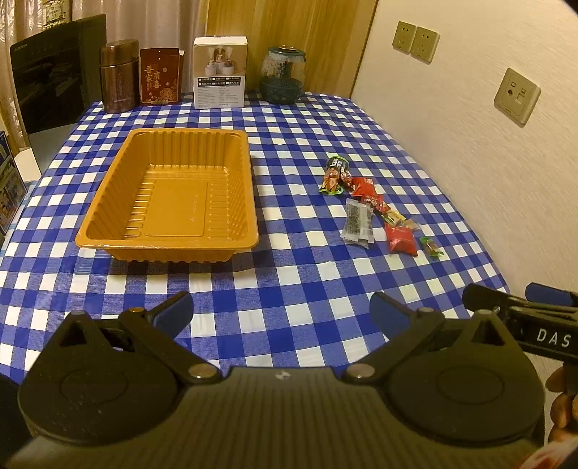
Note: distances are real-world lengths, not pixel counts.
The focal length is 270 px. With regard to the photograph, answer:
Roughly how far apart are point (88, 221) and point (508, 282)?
0.698 metres

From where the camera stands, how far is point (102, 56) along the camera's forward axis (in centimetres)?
47.0

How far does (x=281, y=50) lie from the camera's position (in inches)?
24.25

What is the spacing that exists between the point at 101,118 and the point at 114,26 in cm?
107.0

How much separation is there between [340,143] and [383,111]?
0.253m

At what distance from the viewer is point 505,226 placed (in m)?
0.388

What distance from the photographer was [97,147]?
0.474 m

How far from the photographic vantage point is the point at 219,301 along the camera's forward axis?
30.1 cm

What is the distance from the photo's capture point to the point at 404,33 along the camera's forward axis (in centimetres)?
54.5

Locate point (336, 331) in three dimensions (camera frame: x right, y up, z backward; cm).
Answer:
(6.6, -12.2, -29.6)

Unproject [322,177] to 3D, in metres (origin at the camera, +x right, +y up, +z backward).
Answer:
(0.079, 0.096, -0.504)

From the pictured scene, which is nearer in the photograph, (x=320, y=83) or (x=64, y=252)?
(x=64, y=252)

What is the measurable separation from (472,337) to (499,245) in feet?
1.660

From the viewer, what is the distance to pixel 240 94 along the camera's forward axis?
0.649 metres

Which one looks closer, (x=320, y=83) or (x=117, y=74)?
(x=117, y=74)

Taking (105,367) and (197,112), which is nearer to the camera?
(105,367)

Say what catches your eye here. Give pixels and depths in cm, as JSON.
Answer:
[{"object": "packet", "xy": [159, 76], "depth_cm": 57.7}, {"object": "empty orange tray", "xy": [108, 231], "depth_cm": 30.4}, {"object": "jar", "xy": [282, 75], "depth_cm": 65.4}, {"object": "counter", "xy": [289, 289], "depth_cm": 32.8}, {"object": "canister", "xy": [119, 75], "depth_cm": 52.5}, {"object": "box", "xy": [220, 72], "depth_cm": 58.7}]

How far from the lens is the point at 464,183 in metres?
0.485
